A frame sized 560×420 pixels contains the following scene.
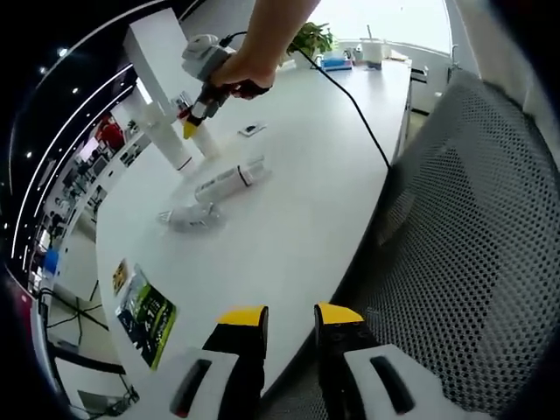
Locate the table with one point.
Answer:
(297, 201)

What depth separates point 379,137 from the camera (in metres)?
0.265

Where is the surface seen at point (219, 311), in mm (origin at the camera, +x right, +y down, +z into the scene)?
(-75, 97, 172)

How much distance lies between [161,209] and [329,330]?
14.83 inches

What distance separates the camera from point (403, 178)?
0.184 metres

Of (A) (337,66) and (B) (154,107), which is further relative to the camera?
(A) (337,66)

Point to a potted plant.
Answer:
(311, 39)

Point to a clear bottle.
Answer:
[188,217]

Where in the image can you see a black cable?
[360,113]

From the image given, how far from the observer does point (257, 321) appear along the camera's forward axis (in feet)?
0.289

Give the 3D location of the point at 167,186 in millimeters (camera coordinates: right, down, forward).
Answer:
(-284, -82, 361)

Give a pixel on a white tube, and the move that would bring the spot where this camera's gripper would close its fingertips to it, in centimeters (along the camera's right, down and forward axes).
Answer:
(229, 179), offset (-8.3, -11.1, 12.8)

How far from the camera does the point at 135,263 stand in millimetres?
253

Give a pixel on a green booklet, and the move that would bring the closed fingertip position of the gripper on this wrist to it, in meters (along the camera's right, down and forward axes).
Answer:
(144,315), offset (-0.212, 0.089, 0.061)

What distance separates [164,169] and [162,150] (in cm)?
20.1

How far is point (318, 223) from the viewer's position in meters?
0.203

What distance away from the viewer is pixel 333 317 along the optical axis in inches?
3.57

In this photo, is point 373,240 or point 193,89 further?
point 193,89

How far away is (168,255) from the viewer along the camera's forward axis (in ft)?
0.782

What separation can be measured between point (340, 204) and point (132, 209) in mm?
522

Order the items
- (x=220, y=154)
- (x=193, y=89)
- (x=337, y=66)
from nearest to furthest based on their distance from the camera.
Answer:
(x=220, y=154) → (x=337, y=66) → (x=193, y=89)

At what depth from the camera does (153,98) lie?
178.1cm

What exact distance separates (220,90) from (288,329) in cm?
33.5
